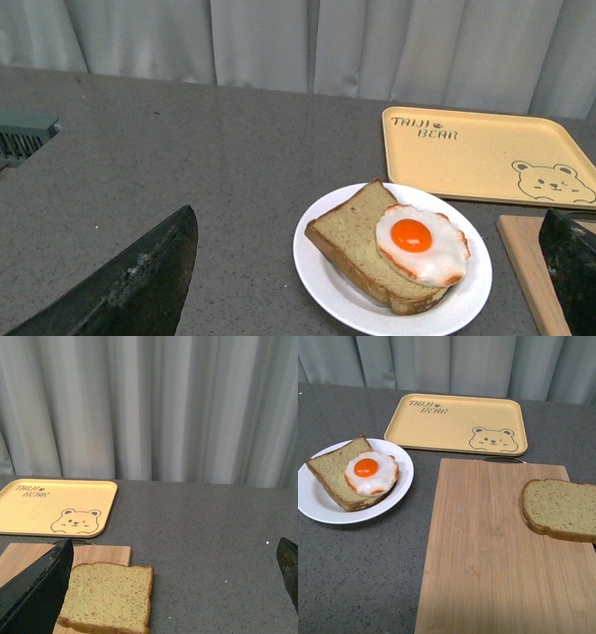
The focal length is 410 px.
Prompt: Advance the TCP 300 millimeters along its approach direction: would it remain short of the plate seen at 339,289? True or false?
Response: False.

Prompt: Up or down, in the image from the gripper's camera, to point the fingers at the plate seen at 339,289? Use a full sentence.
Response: Seen from the hand camera, aiming at the plate seen at 339,289 calls for a shift down.

